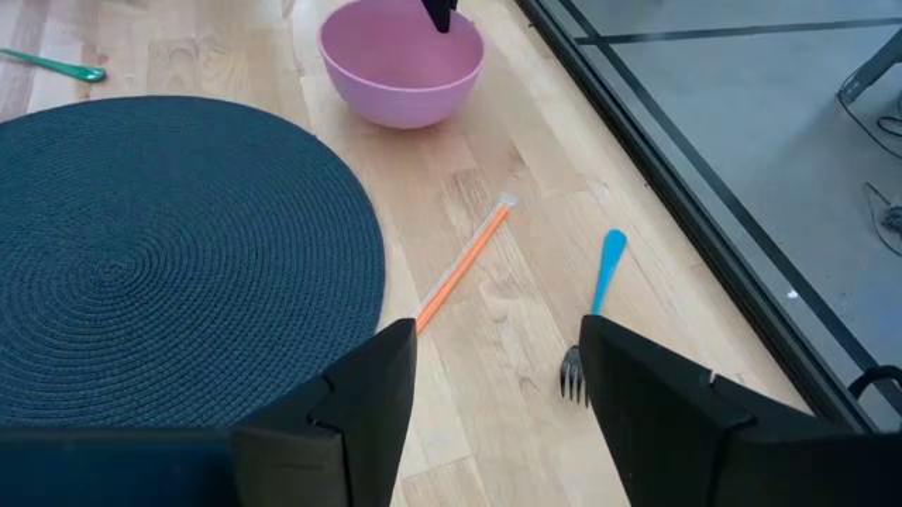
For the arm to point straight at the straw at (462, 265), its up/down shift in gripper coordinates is 0.08 m down.
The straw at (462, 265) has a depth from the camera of 0.37 m.
